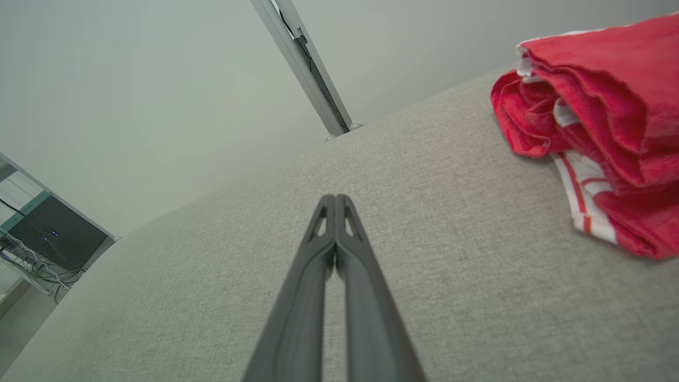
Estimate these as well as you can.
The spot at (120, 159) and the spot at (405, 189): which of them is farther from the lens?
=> The spot at (120, 159)
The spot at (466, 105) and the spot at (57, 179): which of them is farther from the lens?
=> The spot at (57, 179)
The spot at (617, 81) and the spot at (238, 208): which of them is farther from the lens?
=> The spot at (238, 208)
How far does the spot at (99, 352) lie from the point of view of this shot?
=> About 26.8 cm
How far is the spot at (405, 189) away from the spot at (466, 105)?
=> About 14.2 cm
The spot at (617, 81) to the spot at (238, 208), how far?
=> About 37.0 cm
